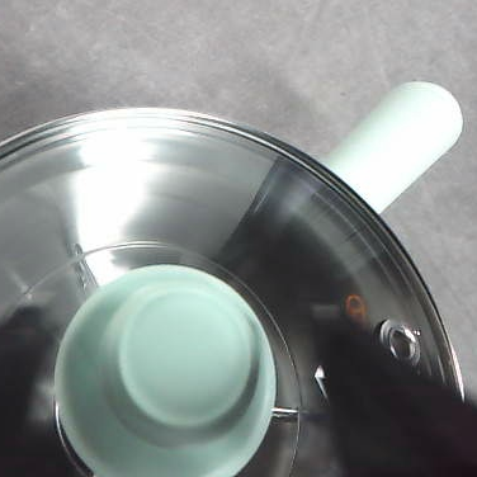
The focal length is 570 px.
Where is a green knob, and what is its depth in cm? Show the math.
Location: (168, 364)
Edges: (55, 371), (275, 371)
Apparent size = 275 - 55 = 220 px
Real size ≈ 4.4 cm
Distance from the camera = focal length * real size / apparent size = 570 * 4.4 / 220 = 11.4 cm
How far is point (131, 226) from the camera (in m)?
0.172
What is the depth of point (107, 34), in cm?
36.5
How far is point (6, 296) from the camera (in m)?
0.162
